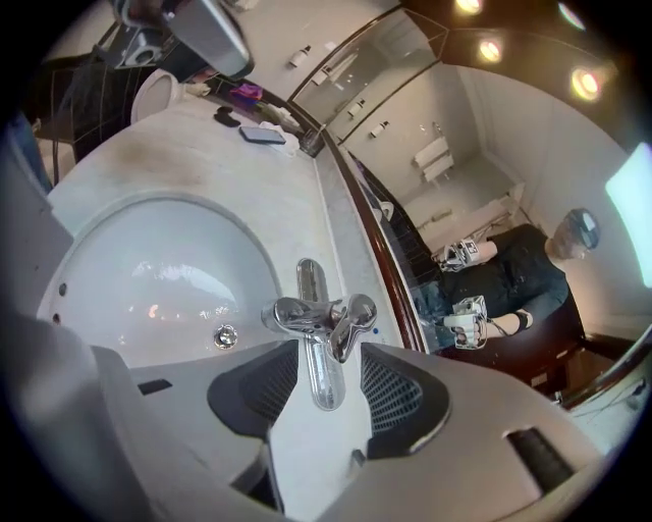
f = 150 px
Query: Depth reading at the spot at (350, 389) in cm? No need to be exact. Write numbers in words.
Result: twenty-three centimetres
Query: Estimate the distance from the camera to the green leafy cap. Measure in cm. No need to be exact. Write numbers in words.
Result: not in frame
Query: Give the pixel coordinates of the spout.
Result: (295, 317)
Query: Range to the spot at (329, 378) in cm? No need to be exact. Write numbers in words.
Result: twenty-one centimetres
